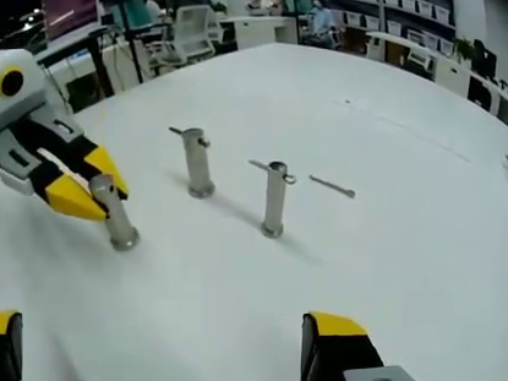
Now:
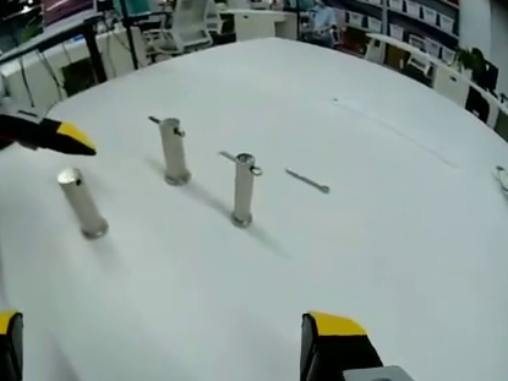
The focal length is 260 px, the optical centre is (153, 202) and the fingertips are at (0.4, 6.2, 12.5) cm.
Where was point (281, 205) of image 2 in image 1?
[310, 213]
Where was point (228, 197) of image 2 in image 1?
[257, 208]
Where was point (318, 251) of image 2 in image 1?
[350, 257]
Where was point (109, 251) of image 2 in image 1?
[140, 264]
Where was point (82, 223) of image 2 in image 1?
[112, 233]
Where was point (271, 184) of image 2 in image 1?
[297, 191]
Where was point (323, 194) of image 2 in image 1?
[350, 199]
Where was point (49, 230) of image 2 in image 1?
[76, 243]
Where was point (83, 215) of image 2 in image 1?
[113, 224]
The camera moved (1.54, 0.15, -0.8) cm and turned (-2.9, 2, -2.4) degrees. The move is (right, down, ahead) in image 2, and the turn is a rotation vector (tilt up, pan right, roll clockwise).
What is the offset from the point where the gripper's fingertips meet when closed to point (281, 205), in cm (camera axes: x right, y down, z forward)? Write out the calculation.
Same point in image 1: (310, 213)
Lens distortion: too large to triangulate
Depth: about 21.4 cm
Right of the camera: about 11.5 cm
Down from the camera: about 0.3 cm
Offset = (right, down, depth) - fingertips = (11.5, 0.3, 21.4) - (0.4, 6.2, 12.5) = (11.1, -5.9, 8.9) cm
If I closed now, would that point be between the fingertips? no
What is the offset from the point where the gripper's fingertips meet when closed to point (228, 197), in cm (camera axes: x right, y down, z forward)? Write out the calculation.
Same point in image 1: (257, 208)
Lens distortion: too large to triangulate
Depth: about 23.5 cm
Right of the camera: about 7.0 cm
Down from the camera: about -0.4 cm
Offset = (right, down, depth) - fingertips = (7.0, -0.4, 23.5) - (0.4, 6.2, 12.5) = (6.6, -6.6, 11.0) cm
If I closed now, would that point be between the fingertips? no
